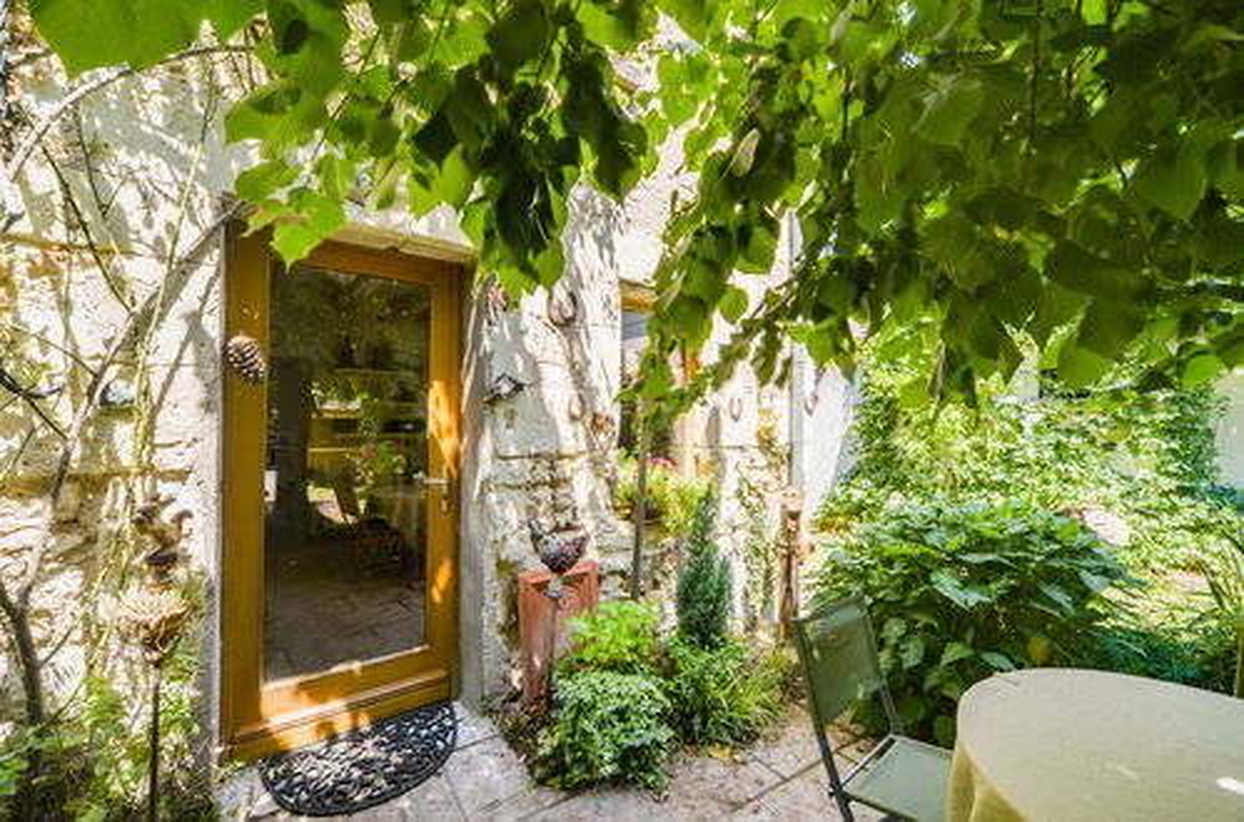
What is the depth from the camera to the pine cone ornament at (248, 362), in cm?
198.2
